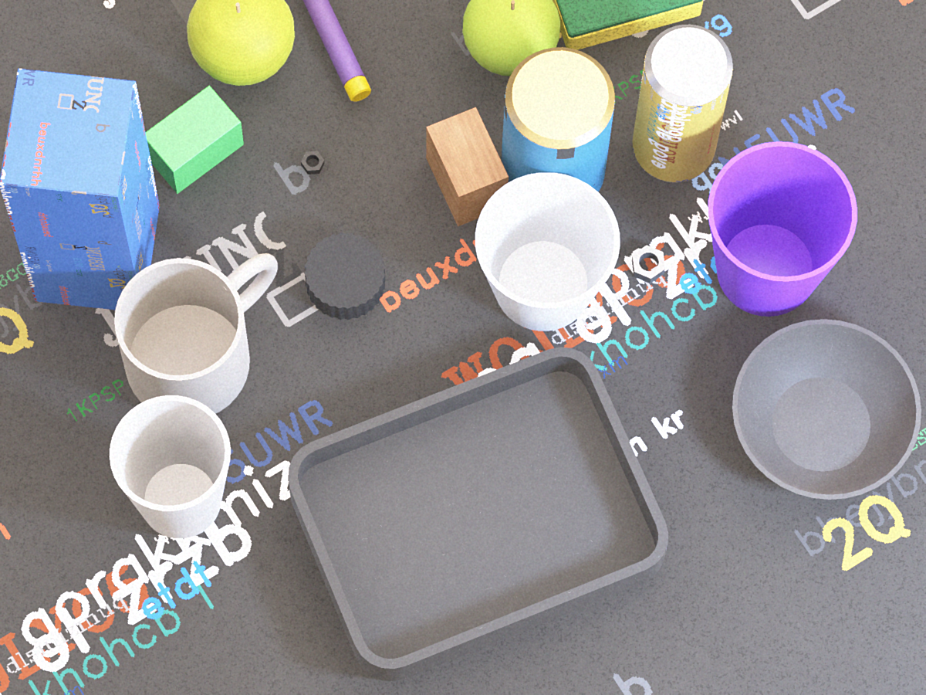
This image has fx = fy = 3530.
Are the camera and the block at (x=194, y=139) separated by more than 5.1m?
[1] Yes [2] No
2
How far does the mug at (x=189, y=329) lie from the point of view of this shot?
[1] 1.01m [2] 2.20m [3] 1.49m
2
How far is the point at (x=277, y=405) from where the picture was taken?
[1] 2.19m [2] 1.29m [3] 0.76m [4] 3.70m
1
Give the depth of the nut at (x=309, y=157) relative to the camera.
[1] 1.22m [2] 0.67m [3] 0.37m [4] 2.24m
4
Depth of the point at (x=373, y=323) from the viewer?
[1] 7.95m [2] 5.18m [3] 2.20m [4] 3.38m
3
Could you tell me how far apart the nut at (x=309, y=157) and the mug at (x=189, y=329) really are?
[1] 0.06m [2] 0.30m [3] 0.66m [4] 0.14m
4
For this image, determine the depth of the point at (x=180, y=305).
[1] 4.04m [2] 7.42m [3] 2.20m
3
